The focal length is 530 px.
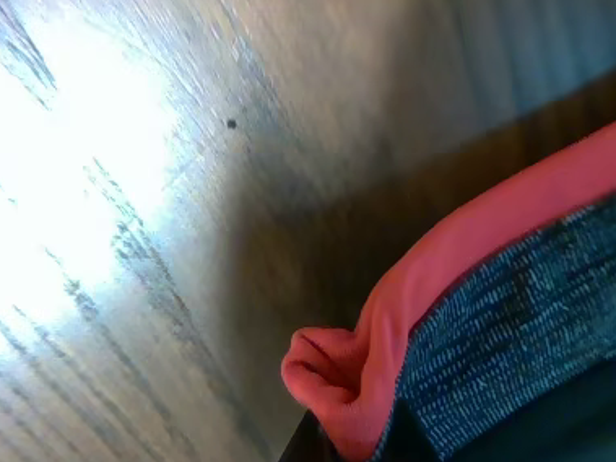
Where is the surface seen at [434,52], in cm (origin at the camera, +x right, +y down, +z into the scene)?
(2.5, -3.4, 10.0)

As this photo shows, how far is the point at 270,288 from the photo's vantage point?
0.114 metres

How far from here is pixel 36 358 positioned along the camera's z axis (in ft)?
0.375

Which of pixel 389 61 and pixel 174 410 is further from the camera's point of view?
pixel 174 410

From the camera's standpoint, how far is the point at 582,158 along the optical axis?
106 mm

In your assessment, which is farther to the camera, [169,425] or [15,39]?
[169,425]

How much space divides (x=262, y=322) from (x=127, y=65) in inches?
2.25

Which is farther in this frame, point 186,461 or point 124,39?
point 186,461

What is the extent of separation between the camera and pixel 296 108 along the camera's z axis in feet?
0.334

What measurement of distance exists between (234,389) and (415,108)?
0.240 ft

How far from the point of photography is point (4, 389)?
0.116 meters

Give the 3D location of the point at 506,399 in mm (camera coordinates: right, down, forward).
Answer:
(51, 43, 131)

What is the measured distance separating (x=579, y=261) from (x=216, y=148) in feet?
0.279

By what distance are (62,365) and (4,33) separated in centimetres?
6.5

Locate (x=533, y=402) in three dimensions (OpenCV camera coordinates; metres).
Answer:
(0.060, 0.046, 0.134)

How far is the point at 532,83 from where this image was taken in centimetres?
10.4

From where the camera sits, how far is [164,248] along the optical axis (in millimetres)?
109

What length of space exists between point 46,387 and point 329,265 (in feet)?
0.214

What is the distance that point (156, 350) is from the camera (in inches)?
4.57

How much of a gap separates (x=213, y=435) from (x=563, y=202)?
0.314 ft

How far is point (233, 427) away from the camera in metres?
0.124
